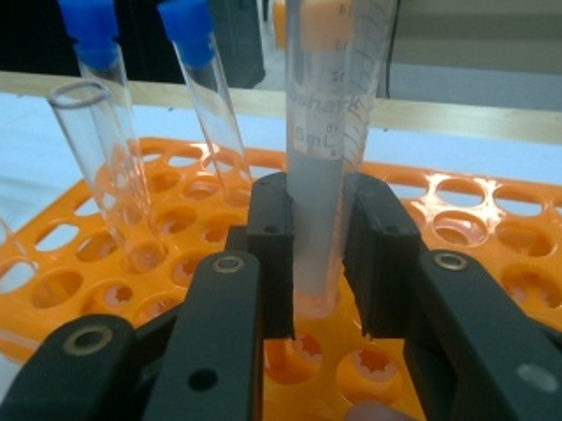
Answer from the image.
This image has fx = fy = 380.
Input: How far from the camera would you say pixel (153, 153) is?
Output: 21.6 centimeters
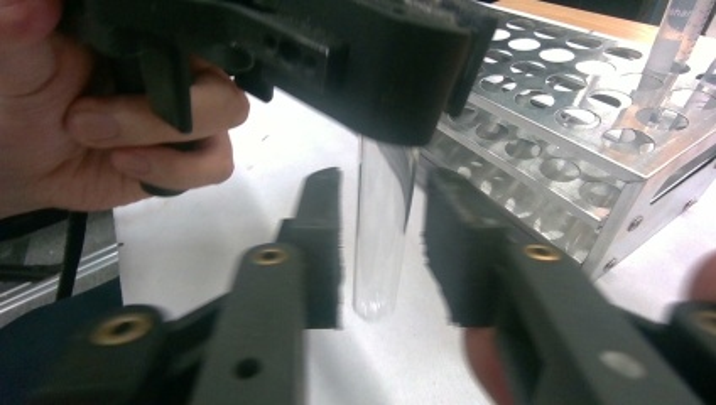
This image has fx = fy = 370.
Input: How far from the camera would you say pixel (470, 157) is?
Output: 22.5 centimeters
